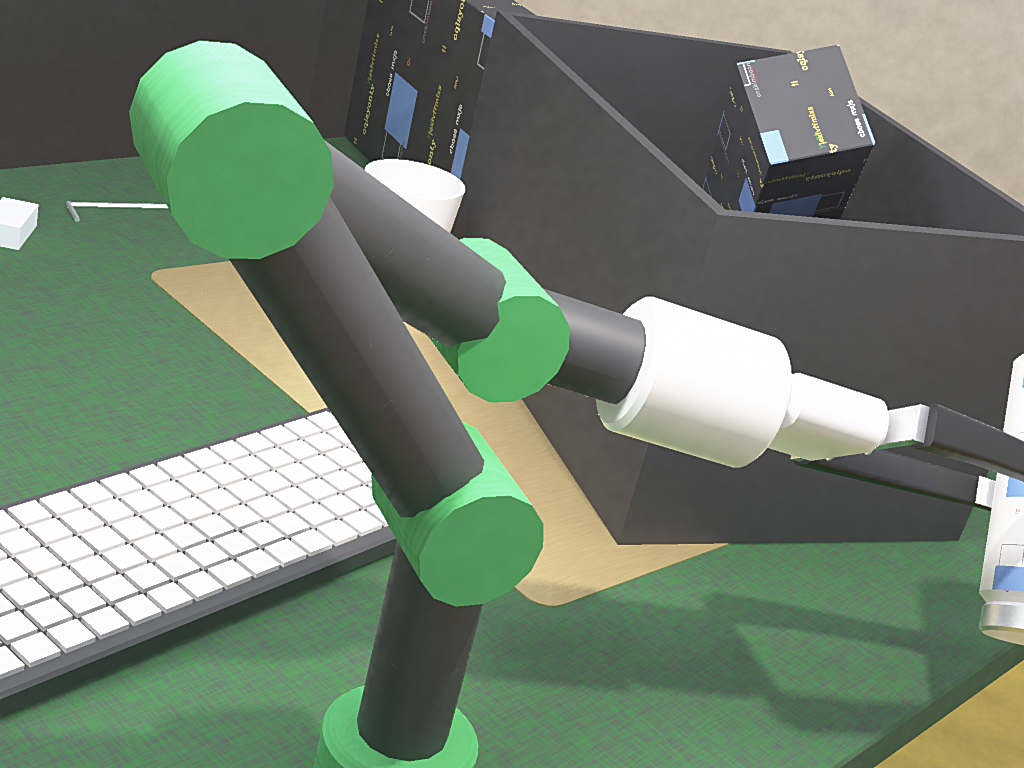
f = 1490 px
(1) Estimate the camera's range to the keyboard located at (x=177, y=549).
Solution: 78.5 centimeters
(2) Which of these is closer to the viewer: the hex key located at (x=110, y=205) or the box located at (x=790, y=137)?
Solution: the box
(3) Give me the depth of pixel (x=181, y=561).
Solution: 77.2 centimeters
